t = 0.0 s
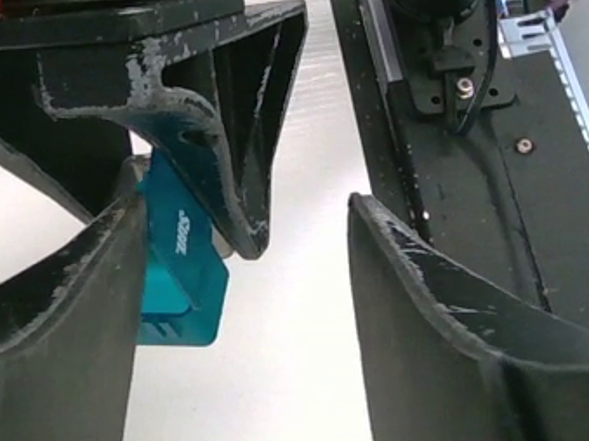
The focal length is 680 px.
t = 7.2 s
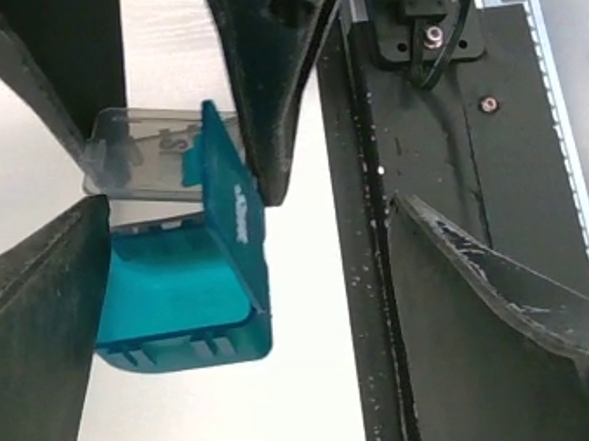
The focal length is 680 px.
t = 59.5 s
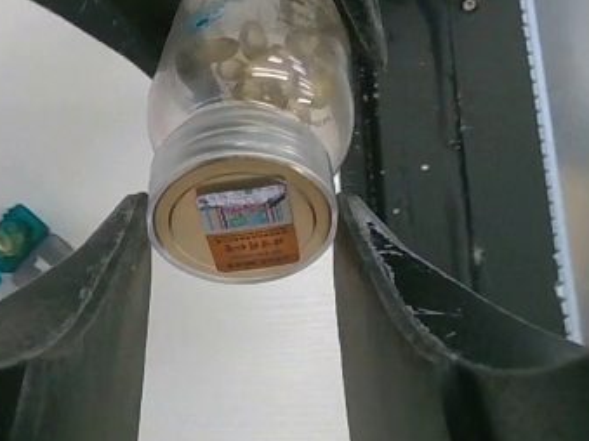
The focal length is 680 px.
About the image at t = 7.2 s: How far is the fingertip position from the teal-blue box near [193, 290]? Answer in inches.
Roughly 0.8in.
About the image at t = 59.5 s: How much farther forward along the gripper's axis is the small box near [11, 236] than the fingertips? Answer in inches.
5.6in more.
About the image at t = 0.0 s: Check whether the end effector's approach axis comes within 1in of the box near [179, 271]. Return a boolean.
false
